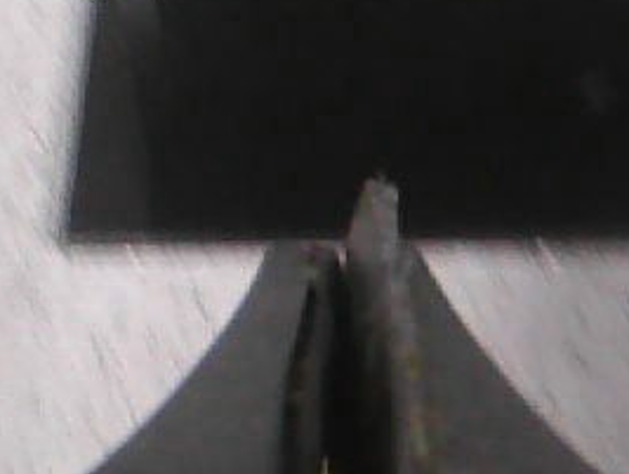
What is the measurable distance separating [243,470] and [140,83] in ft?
0.84

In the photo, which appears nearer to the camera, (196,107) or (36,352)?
(36,352)

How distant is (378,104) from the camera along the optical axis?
0.32 meters

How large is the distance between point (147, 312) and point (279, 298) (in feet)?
0.61

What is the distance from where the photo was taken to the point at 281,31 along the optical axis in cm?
33.2

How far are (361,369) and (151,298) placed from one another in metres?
0.19

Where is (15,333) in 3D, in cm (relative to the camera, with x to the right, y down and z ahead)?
(-7.3, 2.3, 29.4)

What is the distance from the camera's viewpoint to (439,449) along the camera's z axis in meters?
0.08

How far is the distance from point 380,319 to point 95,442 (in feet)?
0.61

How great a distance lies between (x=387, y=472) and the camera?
0.295 feet

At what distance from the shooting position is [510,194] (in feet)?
1.01

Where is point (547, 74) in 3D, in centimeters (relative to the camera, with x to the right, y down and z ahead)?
(6.7, -4.6, 32.5)

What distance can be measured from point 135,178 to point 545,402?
12.0cm

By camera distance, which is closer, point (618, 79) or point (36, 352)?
point (36, 352)

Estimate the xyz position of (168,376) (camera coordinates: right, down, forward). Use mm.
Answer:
(-35, 33, 289)

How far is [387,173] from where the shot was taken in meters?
0.31

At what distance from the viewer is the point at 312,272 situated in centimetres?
11.9

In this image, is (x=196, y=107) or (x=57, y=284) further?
(x=196, y=107)

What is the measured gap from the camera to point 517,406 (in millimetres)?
93

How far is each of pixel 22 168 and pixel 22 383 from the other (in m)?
0.06

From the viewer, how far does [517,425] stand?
89mm
